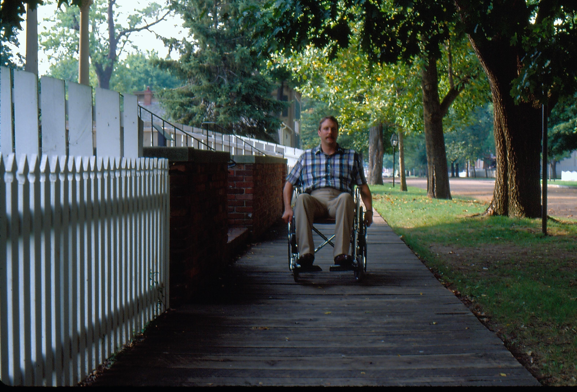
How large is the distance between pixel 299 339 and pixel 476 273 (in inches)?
122

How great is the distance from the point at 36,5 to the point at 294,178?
2.79m

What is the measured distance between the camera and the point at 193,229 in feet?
14.7

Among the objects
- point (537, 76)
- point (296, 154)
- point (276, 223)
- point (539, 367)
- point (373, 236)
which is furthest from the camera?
point (296, 154)

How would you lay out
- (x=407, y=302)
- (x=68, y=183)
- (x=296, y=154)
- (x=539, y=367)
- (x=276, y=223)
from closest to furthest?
1. (x=68, y=183)
2. (x=539, y=367)
3. (x=407, y=302)
4. (x=276, y=223)
5. (x=296, y=154)

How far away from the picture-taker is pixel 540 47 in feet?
18.9

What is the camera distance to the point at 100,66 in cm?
3081

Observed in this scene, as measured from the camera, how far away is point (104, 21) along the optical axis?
24.9 metres

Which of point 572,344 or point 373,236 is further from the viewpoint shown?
point 373,236

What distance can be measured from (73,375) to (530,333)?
112 inches

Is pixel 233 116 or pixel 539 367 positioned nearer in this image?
pixel 539 367

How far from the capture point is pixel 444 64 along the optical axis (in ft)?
58.0

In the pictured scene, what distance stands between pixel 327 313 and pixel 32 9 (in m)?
3.39

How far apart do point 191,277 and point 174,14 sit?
2544 cm

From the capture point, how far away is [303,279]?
214 inches

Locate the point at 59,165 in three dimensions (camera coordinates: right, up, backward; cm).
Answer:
(-103, 14, -246)

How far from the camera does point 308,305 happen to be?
4.41 meters

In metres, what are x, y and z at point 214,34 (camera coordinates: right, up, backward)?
(-3.53, 7.67, -26.05)

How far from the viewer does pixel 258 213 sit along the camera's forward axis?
27.0 feet

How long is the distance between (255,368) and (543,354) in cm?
172

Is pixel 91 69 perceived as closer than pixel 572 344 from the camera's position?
No

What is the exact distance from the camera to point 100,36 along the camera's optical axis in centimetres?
2562

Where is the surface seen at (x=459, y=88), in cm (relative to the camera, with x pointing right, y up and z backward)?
(546, 342, -1744)
